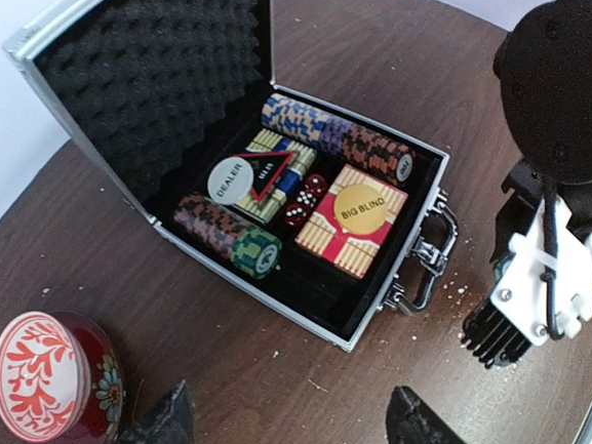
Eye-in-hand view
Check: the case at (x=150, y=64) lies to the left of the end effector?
Yes

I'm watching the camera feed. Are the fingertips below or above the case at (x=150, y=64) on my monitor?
Below

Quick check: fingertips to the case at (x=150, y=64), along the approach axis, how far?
18 centimetres

